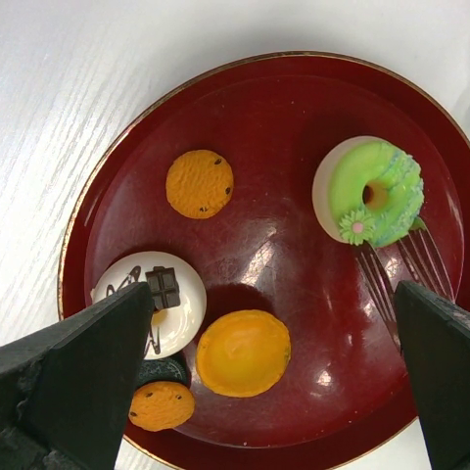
1. If you cropped inward from the right edge of this photo, which would be cut off first, the orange tart located at (243, 353) or the white chocolate donut located at (172, 288)?
A. the white chocolate donut B. the orange tart
B
2. On a mirror-reversed display of this view, which side of the orange tart located at (243, 353) would the white chocolate donut located at (172, 288) show up on, left or right?
A. left B. right
B
3. If I add a logo on one half, which half keeps it off the green donut located at (370, 191), right or left?
A. right B. left
B
